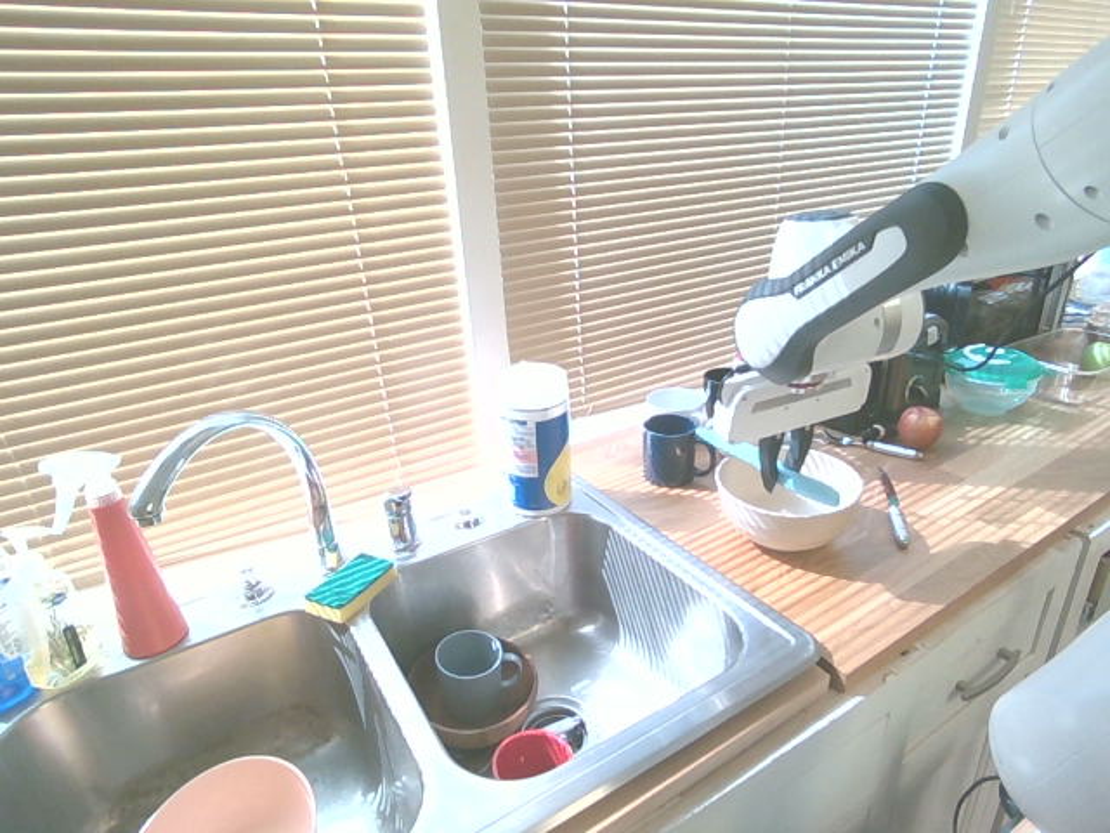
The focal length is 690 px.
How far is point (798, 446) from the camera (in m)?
0.85
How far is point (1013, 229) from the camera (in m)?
0.44
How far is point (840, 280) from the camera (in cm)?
53.7
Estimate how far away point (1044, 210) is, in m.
0.42
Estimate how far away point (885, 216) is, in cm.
49.3
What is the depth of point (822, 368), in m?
0.63
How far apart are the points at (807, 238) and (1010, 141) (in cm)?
25.1
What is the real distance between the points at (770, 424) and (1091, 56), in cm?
46.2
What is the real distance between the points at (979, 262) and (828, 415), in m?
0.38
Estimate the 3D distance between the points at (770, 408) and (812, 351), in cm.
19.2
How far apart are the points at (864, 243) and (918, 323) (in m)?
0.17
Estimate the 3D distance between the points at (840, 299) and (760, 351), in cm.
9.9
